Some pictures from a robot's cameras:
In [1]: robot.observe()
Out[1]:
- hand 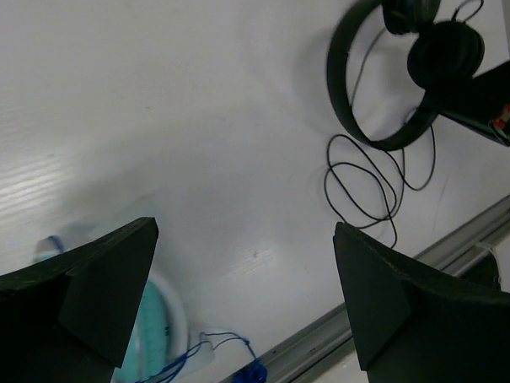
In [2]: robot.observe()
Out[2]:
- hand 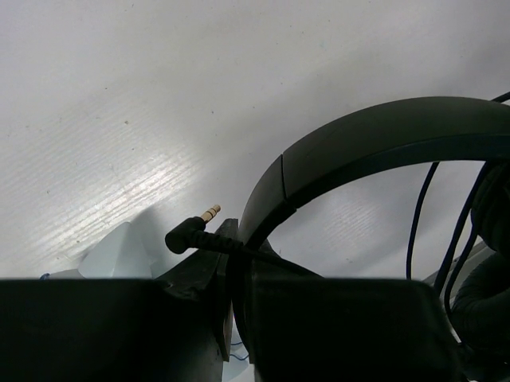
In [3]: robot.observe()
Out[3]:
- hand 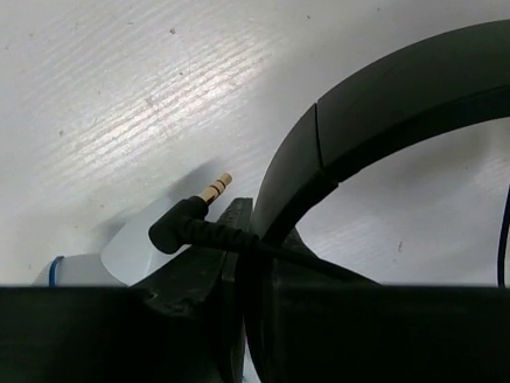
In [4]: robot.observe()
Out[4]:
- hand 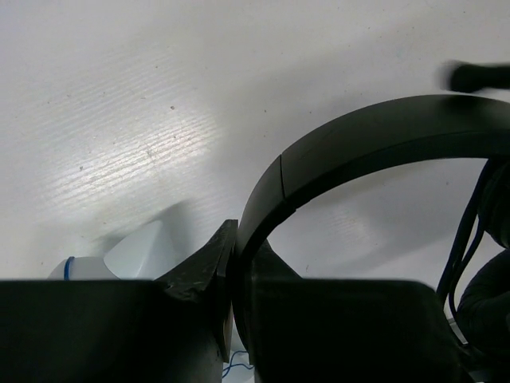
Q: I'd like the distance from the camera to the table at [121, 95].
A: 0.240 meters.
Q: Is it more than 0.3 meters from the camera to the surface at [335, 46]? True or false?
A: False.
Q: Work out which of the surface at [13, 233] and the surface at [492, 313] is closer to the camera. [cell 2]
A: The surface at [492, 313].
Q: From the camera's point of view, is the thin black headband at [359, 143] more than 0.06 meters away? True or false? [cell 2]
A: True.
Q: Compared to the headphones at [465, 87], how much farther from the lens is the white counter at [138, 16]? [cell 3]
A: 0.173 meters.
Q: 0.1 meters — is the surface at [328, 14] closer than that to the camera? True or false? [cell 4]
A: False.
